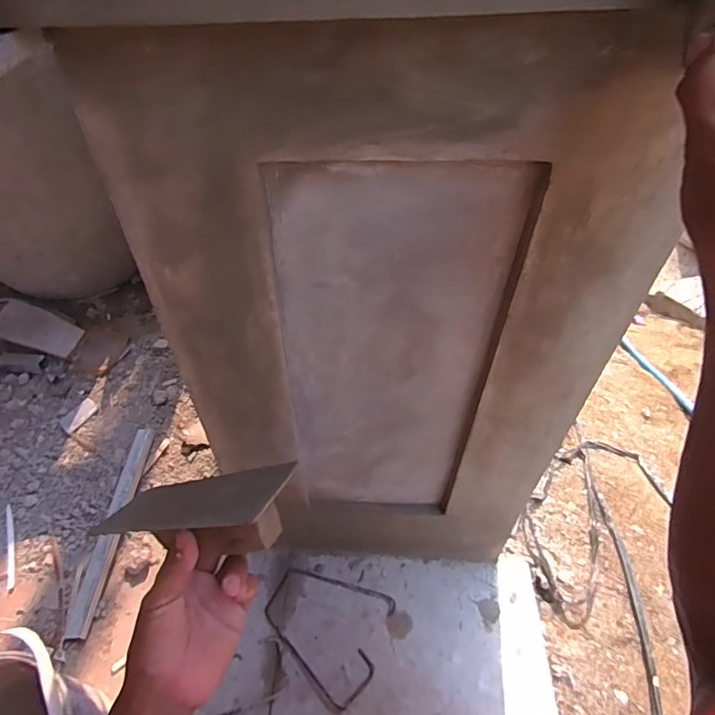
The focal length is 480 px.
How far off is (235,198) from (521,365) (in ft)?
0.97

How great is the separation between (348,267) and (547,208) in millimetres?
157

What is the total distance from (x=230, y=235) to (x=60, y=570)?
688mm

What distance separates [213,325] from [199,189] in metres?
0.14

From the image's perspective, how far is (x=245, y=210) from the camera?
34.9 centimetres

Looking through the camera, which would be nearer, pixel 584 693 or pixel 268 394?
pixel 268 394

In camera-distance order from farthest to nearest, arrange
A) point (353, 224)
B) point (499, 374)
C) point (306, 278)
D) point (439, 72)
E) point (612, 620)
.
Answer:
1. point (612, 620)
2. point (499, 374)
3. point (306, 278)
4. point (353, 224)
5. point (439, 72)

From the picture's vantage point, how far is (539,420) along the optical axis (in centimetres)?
52.6

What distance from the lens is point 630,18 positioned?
264mm

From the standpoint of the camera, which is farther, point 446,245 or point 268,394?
point 268,394

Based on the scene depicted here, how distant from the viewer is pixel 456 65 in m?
0.28

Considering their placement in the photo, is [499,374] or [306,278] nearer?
[306,278]

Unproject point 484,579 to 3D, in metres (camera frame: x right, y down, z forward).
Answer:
(0.199, 0.349, 0.792)

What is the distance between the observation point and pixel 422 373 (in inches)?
19.89

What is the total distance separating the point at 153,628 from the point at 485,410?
361 millimetres

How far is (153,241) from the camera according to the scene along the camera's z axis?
0.38 metres

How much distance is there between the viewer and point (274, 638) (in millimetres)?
708

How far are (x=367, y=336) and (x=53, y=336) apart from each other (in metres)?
0.82

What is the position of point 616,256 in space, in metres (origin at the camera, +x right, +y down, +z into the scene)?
(0.198, -0.079, 0.380)

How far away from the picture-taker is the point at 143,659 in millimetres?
342

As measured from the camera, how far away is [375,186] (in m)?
0.35

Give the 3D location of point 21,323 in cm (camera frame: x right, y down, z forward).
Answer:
(-71.6, -7.4, 98.8)

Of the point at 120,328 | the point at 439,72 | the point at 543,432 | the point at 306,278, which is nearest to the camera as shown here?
the point at 439,72
